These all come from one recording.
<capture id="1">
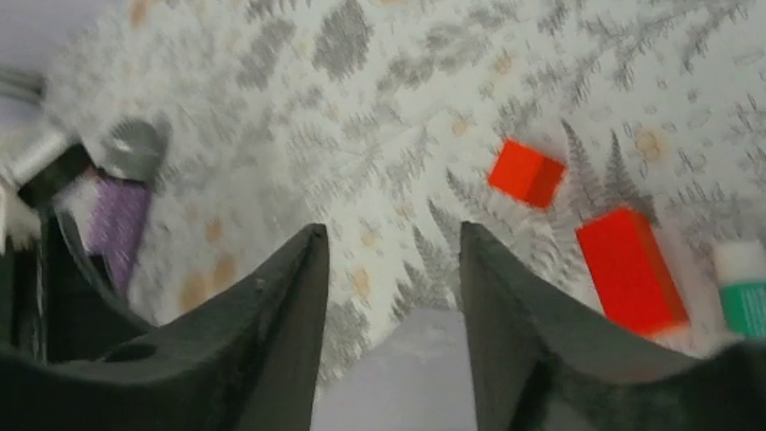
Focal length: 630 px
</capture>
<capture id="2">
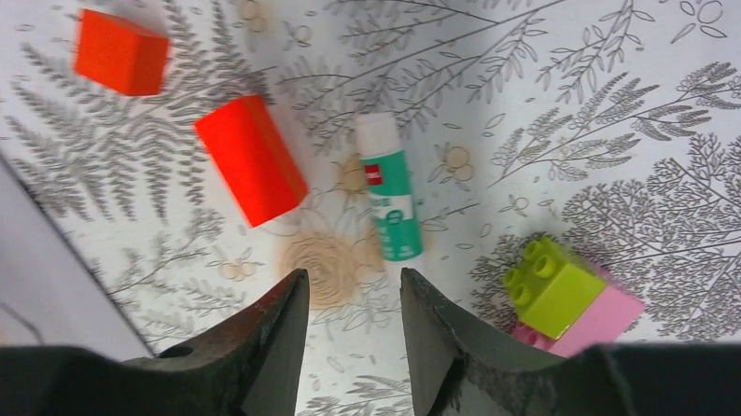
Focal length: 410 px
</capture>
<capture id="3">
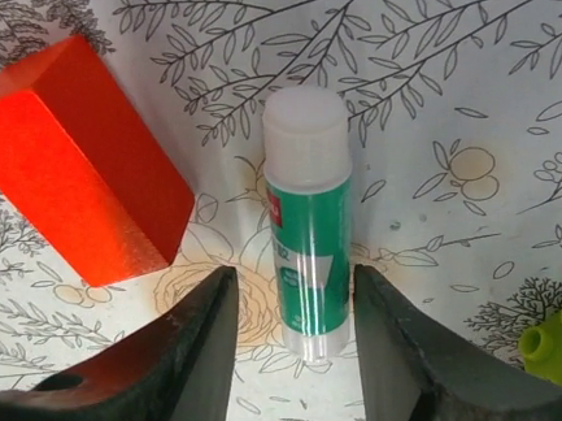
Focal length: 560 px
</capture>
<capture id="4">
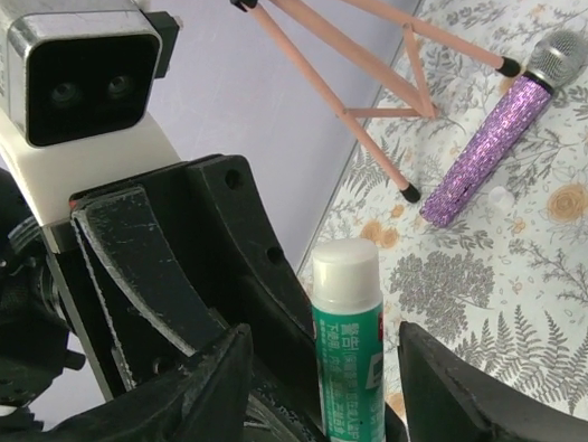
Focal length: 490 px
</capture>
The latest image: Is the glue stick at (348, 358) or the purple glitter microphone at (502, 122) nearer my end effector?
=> the glue stick
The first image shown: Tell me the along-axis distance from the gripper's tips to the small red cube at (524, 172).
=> roughly 100 mm
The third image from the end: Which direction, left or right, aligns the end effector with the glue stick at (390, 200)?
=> right
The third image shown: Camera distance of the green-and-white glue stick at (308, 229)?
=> roughly 128 mm
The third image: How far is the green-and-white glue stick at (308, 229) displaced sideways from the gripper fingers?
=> 3 mm to the right
